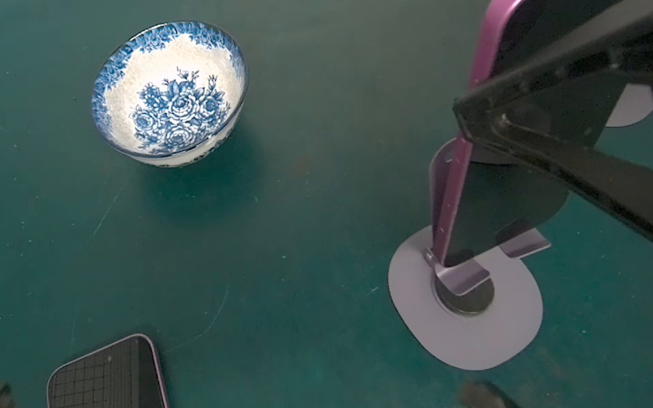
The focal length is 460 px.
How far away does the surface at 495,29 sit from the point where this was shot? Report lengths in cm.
14.6 centimetres

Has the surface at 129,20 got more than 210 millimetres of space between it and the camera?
yep

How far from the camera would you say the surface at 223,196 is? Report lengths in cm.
33.9 centimetres

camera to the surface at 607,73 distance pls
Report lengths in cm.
10.7 centimetres

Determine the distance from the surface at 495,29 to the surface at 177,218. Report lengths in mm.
253 millimetres

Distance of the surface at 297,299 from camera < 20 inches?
yep

